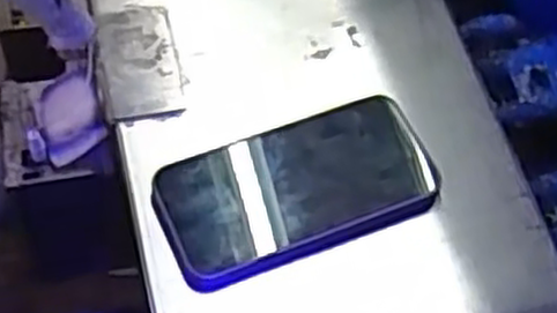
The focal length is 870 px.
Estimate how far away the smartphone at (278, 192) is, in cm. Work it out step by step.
Edge pixels: (166, 237), (420, 143)
Actual span across the view ≈ 16.0 cm
Apparent span = √((420 − 166)² + (237 − 143)²) = 271 px
Depth = focal length × actual span ÷ apparent span = 870 × 16.0 ÷ 271 = 51.4 cm
